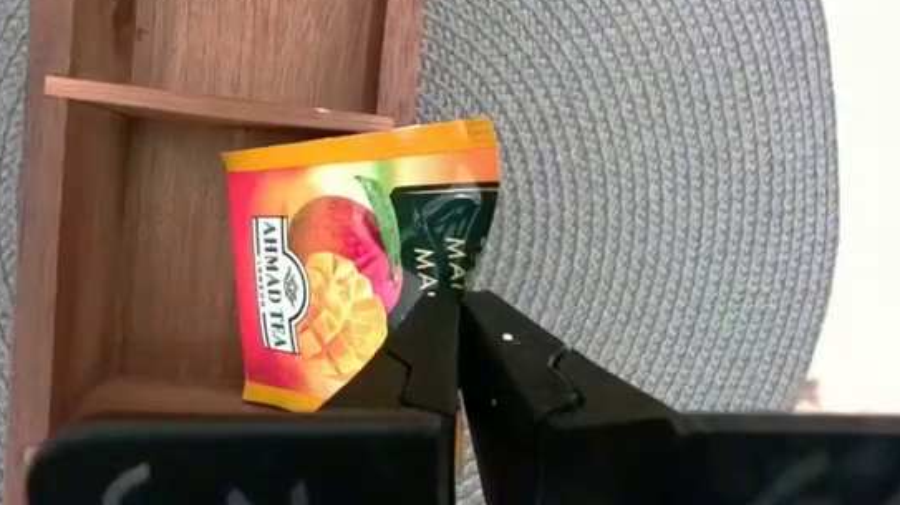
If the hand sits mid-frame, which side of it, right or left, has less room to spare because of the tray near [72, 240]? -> left
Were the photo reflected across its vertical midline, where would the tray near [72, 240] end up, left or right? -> right
